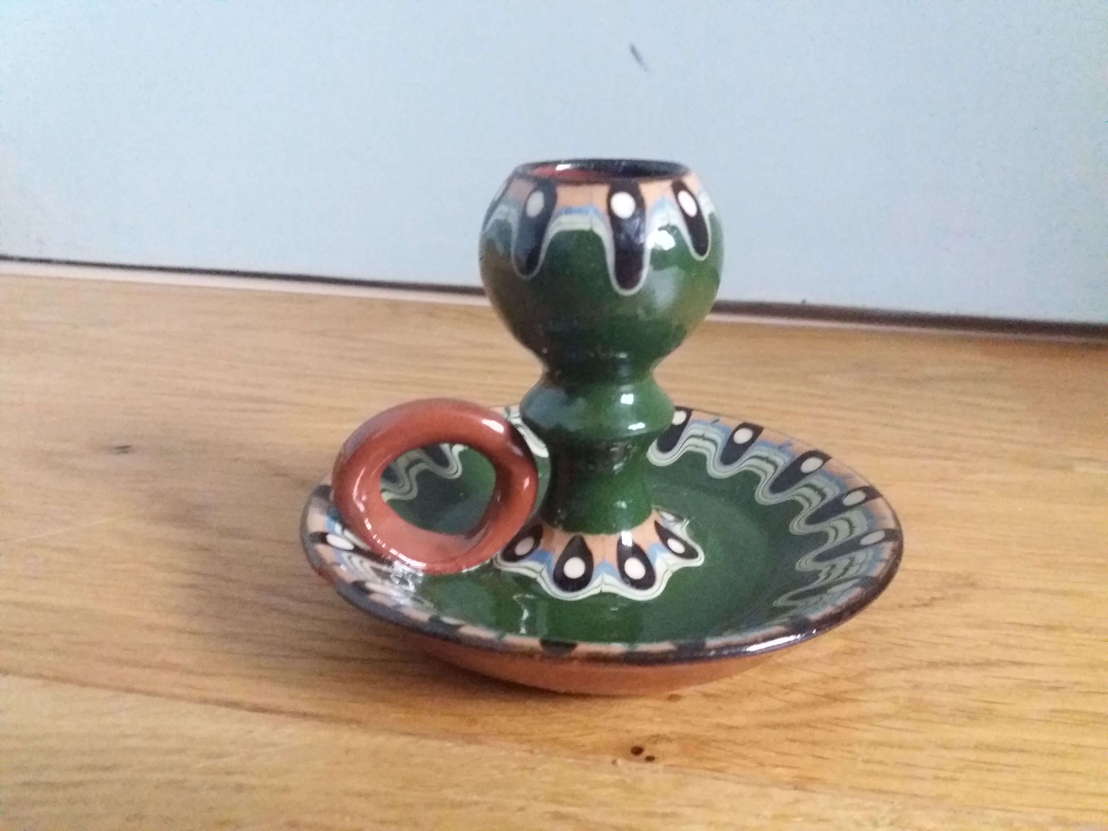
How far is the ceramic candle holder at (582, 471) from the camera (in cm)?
17.5
